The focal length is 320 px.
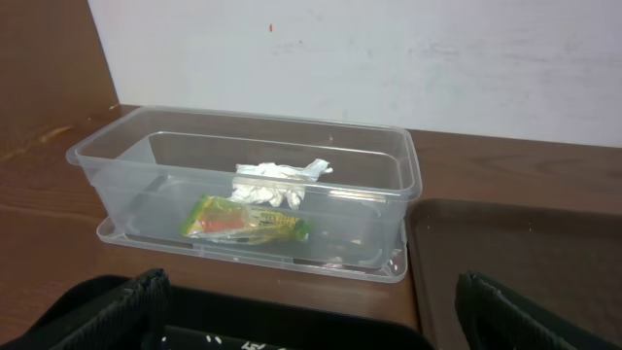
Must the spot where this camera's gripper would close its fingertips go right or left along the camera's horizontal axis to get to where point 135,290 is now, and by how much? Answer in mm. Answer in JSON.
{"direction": "left", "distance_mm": 42}

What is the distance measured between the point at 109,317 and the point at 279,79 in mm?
582

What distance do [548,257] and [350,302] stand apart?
0.222m

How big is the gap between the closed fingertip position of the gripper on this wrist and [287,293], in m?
0.209

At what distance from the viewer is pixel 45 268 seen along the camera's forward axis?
0.308m

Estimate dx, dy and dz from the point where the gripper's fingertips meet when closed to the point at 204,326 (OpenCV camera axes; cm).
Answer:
(-8.7, 8.8, 15.9)

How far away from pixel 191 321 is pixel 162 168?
12.8cm

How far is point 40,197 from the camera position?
407 mm

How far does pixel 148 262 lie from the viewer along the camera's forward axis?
318 millimetres

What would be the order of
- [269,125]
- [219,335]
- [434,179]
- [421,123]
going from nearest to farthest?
[219,335]
[269,125]
[434,179]
[421,123]

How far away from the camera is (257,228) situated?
305mm

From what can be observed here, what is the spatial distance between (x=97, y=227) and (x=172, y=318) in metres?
0.180

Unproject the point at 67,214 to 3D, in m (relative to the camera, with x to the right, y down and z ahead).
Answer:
(-0.298, 0.047, 0.379)

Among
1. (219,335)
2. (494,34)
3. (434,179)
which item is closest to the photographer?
(219,335)

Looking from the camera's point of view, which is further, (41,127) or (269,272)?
(41,127)

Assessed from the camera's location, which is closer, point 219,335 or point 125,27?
point 219,335

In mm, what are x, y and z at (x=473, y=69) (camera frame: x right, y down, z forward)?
(274, -182, 534)

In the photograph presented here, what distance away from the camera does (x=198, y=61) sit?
618 mm

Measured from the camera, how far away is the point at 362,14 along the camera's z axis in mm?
523

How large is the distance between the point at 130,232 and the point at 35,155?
11.96 inches

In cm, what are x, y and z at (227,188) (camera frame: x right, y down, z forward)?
(-7.3, 1.0, 27.1)

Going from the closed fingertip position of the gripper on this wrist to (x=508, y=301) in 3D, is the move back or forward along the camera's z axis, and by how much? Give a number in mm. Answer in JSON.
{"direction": "back", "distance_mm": 24}

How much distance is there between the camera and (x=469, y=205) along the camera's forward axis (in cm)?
38.6

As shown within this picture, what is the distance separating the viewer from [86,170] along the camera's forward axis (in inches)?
11.65

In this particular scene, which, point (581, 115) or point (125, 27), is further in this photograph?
point (125, 27)

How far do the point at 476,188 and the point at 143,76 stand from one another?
0.663 m

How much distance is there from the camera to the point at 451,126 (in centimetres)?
59.2
